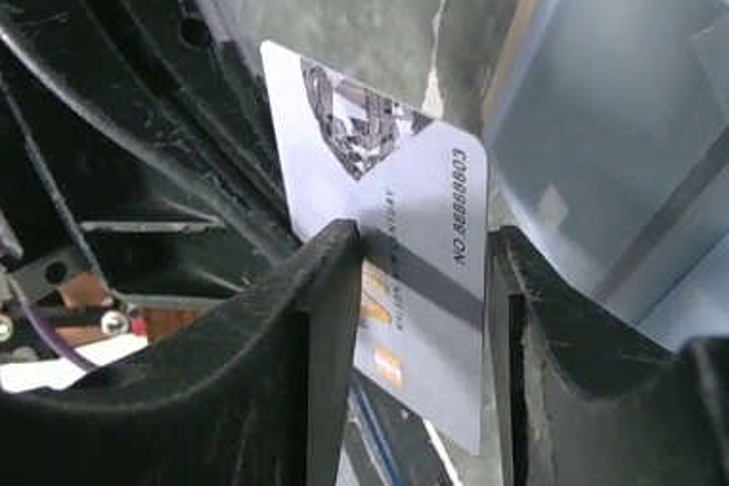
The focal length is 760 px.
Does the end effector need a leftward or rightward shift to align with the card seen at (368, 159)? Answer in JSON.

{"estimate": "left"}

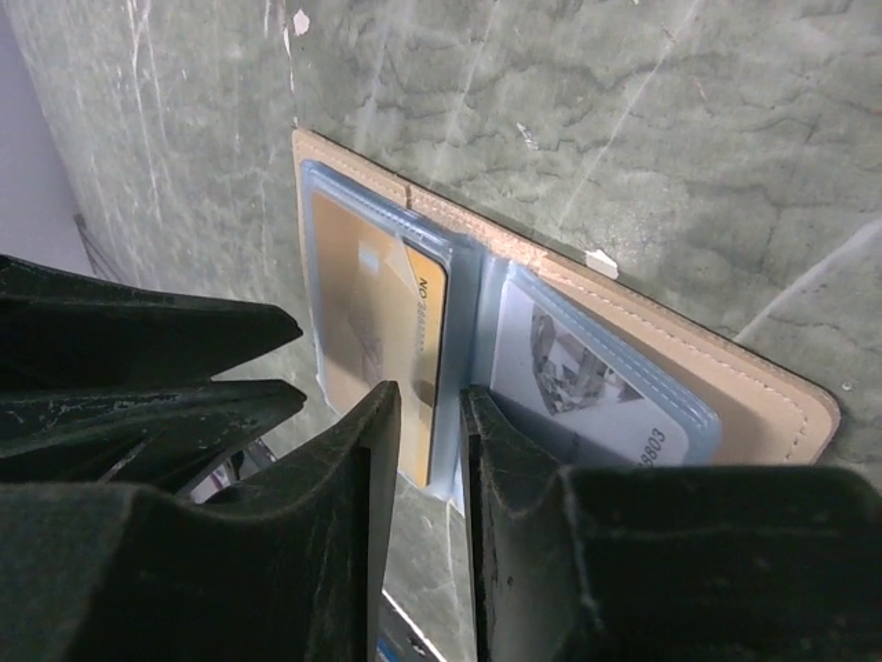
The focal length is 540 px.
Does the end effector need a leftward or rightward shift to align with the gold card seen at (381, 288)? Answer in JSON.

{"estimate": "left"}

